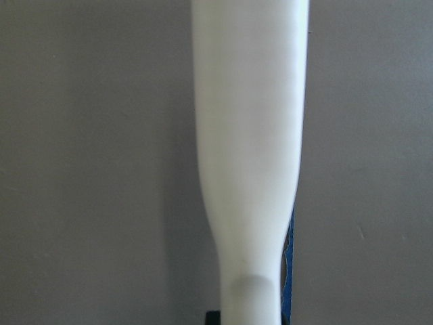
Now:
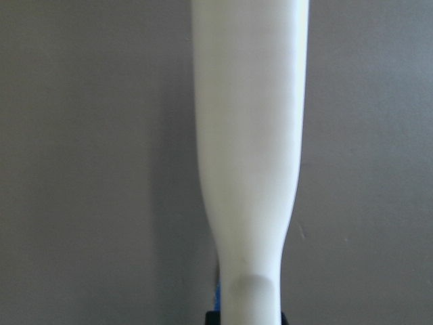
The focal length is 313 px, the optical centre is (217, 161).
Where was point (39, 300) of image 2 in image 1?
[123, 304]
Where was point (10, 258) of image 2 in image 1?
[97, 267]
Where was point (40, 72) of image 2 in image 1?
[120, 101]
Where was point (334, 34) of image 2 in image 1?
[383, 47]
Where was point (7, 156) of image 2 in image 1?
[92, 176]
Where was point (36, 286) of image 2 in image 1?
[120, 291]
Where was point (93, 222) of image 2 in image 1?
[169, 231]
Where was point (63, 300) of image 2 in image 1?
[143, 304]
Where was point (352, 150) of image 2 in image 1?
[405, 153]
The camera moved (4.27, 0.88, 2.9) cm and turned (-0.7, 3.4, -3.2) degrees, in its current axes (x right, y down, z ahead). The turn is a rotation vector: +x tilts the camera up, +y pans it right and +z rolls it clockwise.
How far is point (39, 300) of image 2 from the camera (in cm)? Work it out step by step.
Same point in image 1: (123, 304)
Lens distortion: small
Without the rotation = (123, 304) rotated by (0.7, -3.4, 3.2) degrees = (95, 296)
Parallax in x = 95 - 39 = 56 px
Pixels from centre = 95 - 217 = -122 px
Depth = (focal length * move right - pixels from centre * move ahead) / parallax = (313 * 4.27 - (-122) * 2.9) / 56 = (1336.51 - (-353.8)) / 56 = 1690.31 / 56 = 30.2 cm
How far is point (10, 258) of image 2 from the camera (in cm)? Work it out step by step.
Same point in image 1: (97, 267)
Lens distortion: small
Without the rotation = (97, 267) rotated by (0.7, -3.4, 3.2) degrees = (70, 258)
Parallax in x = 70 - 10 = 60 px
Pixels from centre = 70 - 217 = -147 px
Depth = (focal length * move right - pixels from centre * move ahead) / parallax = (313 * 4.27 - (-147) * 2.9) / 60 = (1336.51 - (-426.3)) / 60 = 1762.81 / 60 = 29.4 cm
